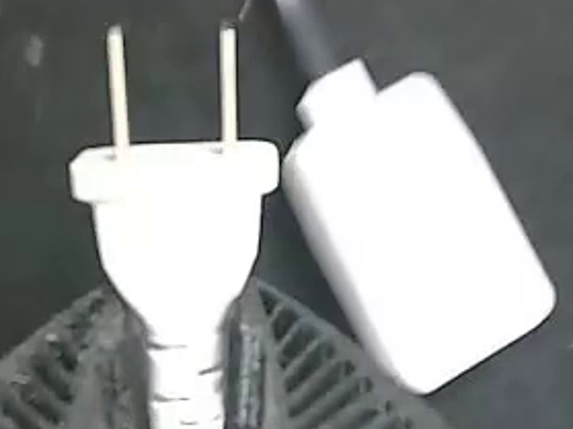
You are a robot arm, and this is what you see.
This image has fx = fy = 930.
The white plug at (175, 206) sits eleven centimetres from the camera.
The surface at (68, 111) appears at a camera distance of seventeen centimetres.
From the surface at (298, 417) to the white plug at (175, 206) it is three centimetres.
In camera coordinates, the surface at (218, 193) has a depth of eleven centimetres.
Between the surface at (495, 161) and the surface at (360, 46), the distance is four centimetres.
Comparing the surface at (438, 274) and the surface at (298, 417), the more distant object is the surface at (438, 274).
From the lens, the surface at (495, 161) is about nineteen centimetres away.
